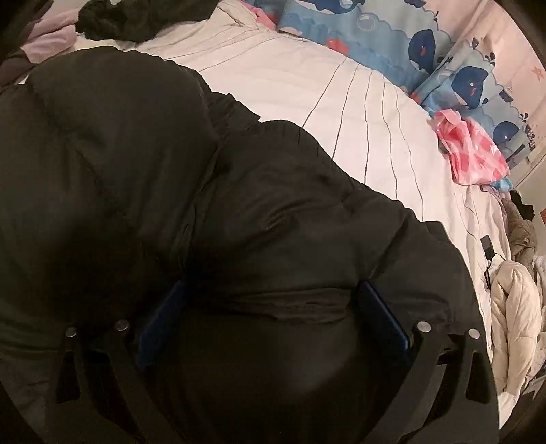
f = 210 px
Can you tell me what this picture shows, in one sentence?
A shiny, puffy black item fills the foreground on a white sheet with thin dark stripes, with patterned blue and pink fabrics behind it and two dark gripper fingers at the bottom.
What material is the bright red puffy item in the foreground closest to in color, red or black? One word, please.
Black
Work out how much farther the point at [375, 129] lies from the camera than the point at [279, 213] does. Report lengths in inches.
10.4in
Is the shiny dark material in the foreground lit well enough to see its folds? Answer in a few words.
Yes, folds are visible
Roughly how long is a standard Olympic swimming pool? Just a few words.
50 metres
